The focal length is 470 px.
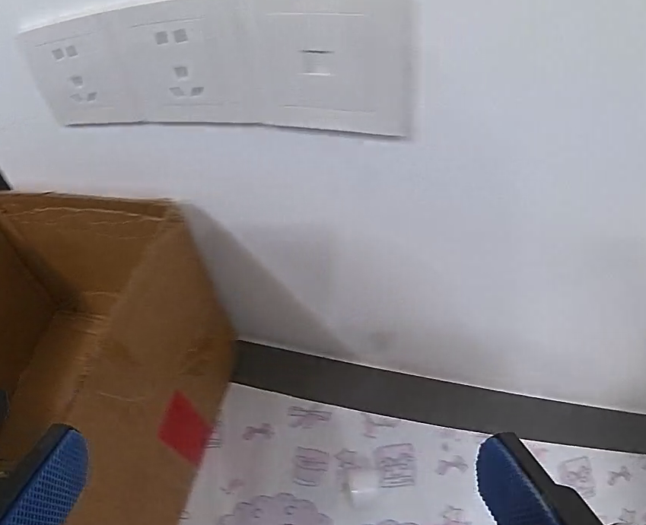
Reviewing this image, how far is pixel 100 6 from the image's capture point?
0.773ft

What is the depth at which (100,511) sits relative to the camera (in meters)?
0.26

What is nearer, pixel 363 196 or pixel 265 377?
pixel 363 196

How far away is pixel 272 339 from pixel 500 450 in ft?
1.36

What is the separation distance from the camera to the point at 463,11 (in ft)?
0.66

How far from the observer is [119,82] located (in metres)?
0.28

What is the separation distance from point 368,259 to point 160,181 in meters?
0.17

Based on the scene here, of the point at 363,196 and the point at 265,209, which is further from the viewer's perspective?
the point at 265,209

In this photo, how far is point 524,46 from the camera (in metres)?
0.21

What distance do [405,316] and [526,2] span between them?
280 millimetres

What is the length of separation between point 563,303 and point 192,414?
0.33 meters

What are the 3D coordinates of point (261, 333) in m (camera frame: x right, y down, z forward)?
(-0.066, 0.076, 0.498)

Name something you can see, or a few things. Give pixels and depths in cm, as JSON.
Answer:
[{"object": "small white cap", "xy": [360, 491], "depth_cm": 39.8}]

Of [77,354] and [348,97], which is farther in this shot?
[77,354]

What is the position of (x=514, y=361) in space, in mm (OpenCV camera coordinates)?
(185, 91, 416)

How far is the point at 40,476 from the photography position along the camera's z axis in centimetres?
7.7

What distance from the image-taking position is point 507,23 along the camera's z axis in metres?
0.20

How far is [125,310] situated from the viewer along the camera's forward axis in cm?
28.4
